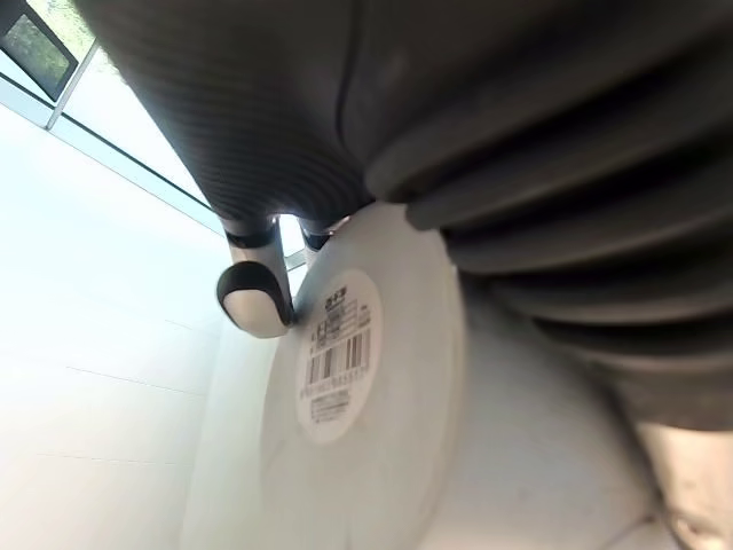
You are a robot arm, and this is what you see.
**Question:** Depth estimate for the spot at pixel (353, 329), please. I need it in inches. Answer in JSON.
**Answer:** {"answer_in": 3.3}

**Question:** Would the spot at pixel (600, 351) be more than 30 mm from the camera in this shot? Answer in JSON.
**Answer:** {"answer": true}

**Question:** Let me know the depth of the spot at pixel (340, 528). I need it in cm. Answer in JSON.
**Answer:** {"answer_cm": 6.9}

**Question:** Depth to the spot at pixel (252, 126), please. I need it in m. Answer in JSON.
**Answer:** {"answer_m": 0.067}

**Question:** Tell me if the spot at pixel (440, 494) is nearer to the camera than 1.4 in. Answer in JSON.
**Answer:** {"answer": false}

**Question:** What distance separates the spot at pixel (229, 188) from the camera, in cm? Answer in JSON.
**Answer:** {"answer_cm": 8.4}

